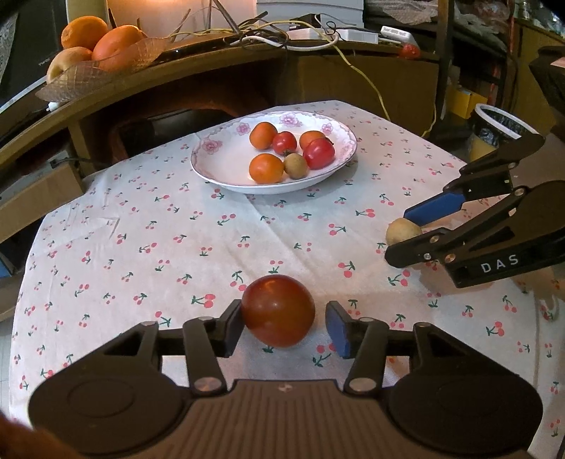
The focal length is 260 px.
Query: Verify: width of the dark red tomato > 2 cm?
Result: Yep.
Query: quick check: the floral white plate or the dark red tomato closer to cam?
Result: dark red tomato
